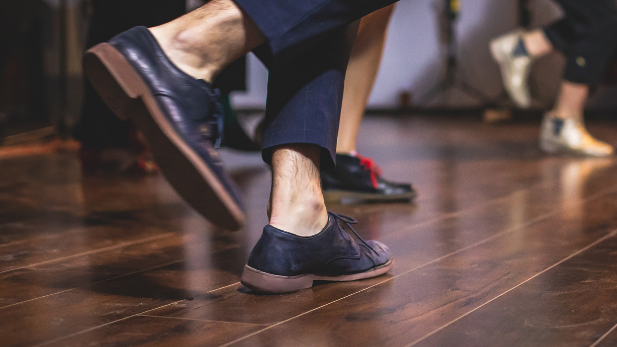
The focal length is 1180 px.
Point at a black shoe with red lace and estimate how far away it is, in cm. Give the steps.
Pixel: (361, 182)
Opposite edges: (321, 173), (415, 194)
Apparent size = √((415 - 321)² + (194 - 173)²) = 96 px
Physical size ≈ 18.9 cm
Distance from the camera = focal length × physical size / apparent size = 1180 × 18.9 / 96 = 232.3 cm
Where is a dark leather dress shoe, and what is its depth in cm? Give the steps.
Pixel: (169, 119)
Opposite edges: (113, 38), (241, 223)
Apparent size = √((241 - 113)² + (223 - 38)²) = 225 px
Physical size ≈ 27.5 cm
Distance from the camera = focal length × physical size / apparent size = 1180 × 27.5 / 225 = 144.2 cm
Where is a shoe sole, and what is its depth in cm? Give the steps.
Pixel: (159, 135)
Opposite edges: (91, 49), (235, 228)
Apparent size = √((235 - 91)² + (228 - 49)²) = 230 px
Physical size ≈ 27.9 cm
Distance from the camera = focal length × physical size / apparent size = 1180 × 27.9 / 230 = 143.1 cm
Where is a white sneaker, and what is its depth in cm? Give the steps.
Pixel: (512, 67)
Opposite edges: (504, 34), (524, 108)
Apparent size = √((524 - 504)² + (108 - 34)²) = 77 px
Physical size ≈ 23.7 cm
Distance from the camera = focal length × physical size / apparent size = 1180 × 23.7 / 77 = 363.2 cm
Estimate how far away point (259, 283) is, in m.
1.564
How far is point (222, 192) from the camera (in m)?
1.438
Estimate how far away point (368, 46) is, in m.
2.304
